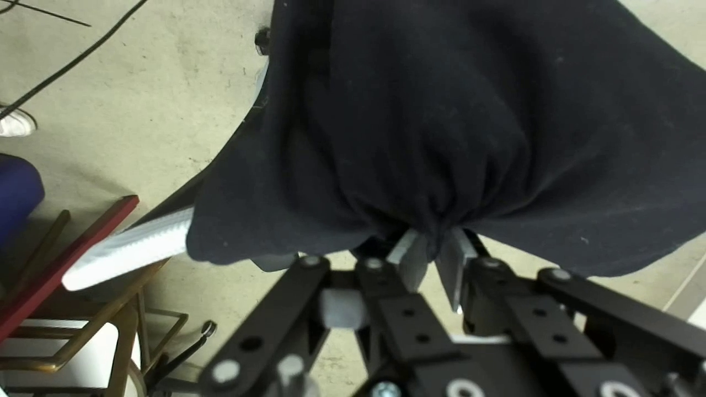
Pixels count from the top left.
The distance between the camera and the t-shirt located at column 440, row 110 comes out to 16.0 centimetres.
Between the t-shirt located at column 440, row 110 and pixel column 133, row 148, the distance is 149.7 centimetres.
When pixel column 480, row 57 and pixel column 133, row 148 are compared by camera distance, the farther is pixel column 133, row 148.
